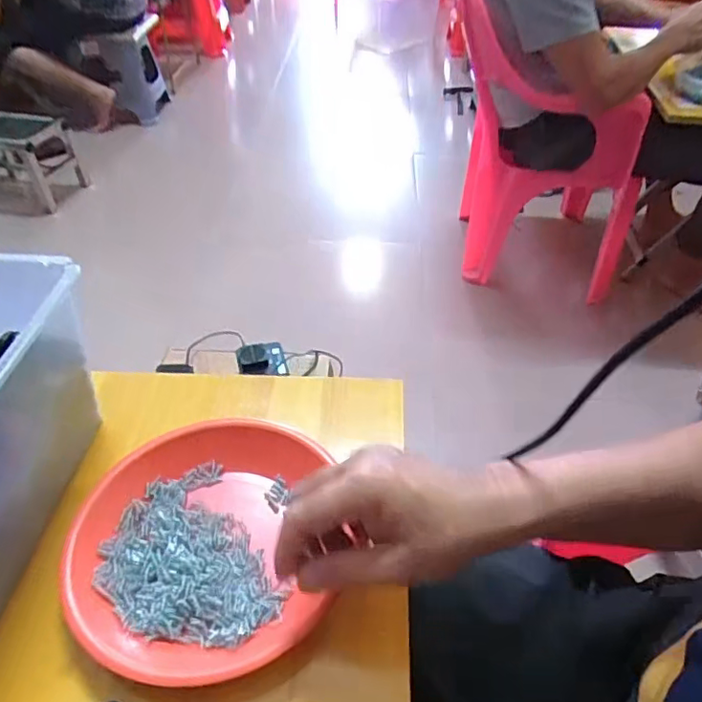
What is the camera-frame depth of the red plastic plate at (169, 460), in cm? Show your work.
Edges: (61, 599), (328, 599)
Real span parallel to the image plane ≈ 18.9 cm
Span in pixels = 328 − 61 = 267 px
Focal length ≈ 560 px
Depth = focal length × real span / span in pixels = 560 × 18.9 / 267 = 39.6 cm
